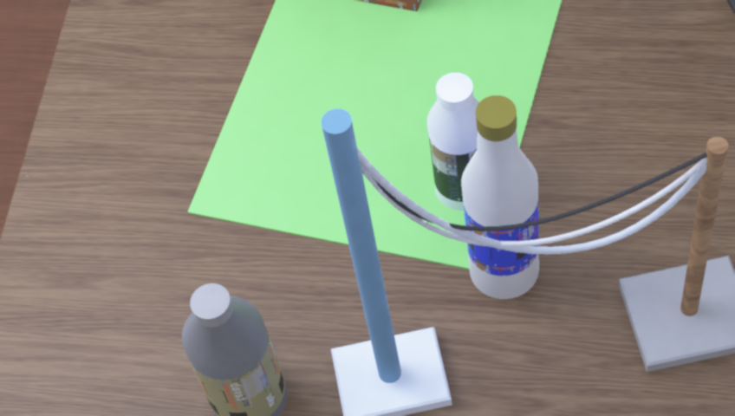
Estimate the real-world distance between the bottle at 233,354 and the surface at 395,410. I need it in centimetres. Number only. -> 16.0
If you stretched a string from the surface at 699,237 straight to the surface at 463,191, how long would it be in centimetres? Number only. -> 18.4
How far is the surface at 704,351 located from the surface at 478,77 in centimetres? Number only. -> 35.0
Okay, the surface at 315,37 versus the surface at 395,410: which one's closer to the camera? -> surface at 395,410
